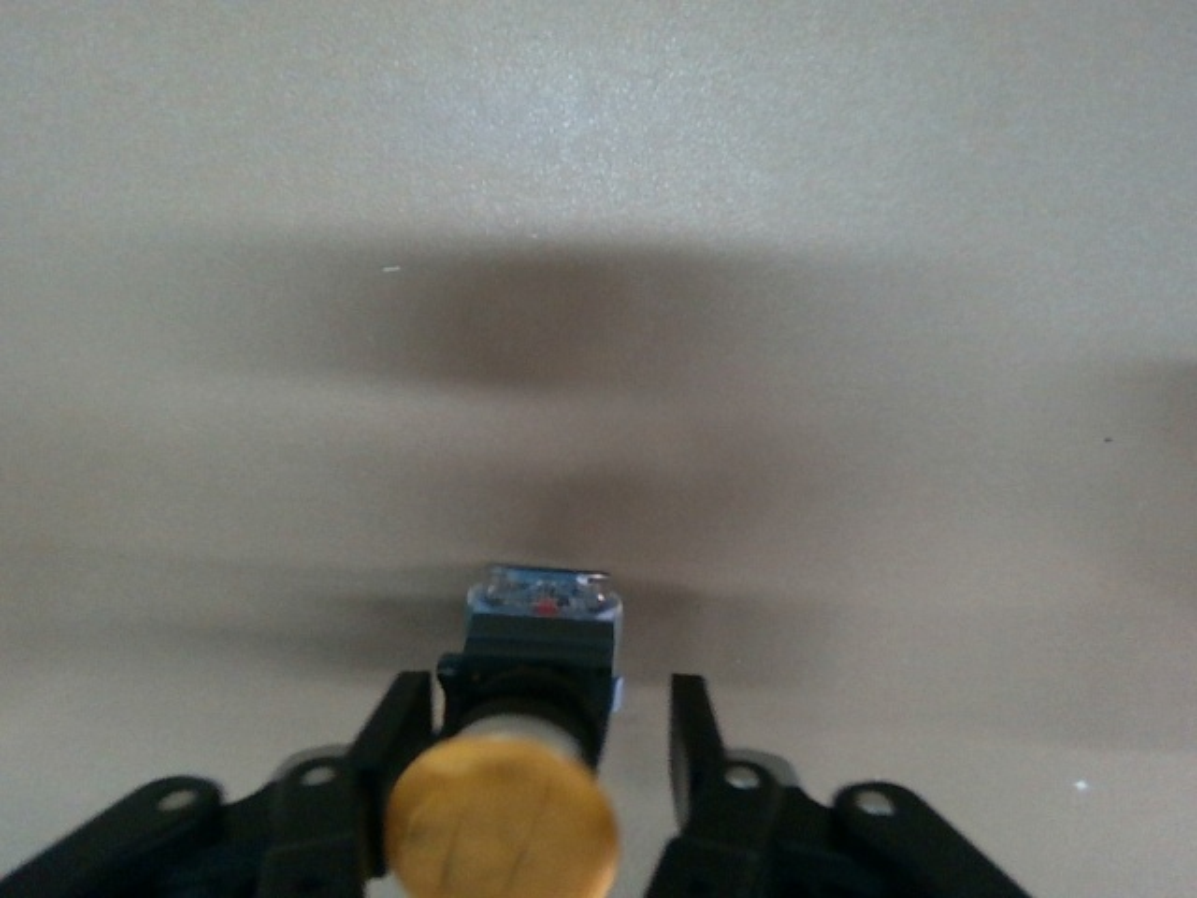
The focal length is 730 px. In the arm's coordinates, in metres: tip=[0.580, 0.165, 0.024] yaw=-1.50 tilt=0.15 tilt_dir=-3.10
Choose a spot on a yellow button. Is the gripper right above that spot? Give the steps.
Yellow button: pixel (502, 820)
Spot straight below the gripper: (561, 647)
Error right in the image ≈ -0.005 m
Error up in the image ≈ 0.019 m (measured parallel to the ground, though from here the point appears below the landing spot)
Image right, in the arm's axes = (cos(yaw), sin(yaw)) = (cos(-1.50), sin(-1.50)) = (0.071, -0.997)
Image up, in the arm's axes = (-sin(yaw), cos(yaw)) = (0.997, 0.071)
Move = error right · image right + error up · image up = -0.005 · (0.071, -0.997) + 0.019 · (0.997, 0.071) = (0.019, 0.006) m
Target = tip + move = (0.580, 0.165) + (0.019, 0.006) = (0.599, 0.171) m
Distance to move = √(0.019² + 0.006²) = 0.01992 m
Lined up (within 0.02 m)? 0.01992 < 0.02, so yes
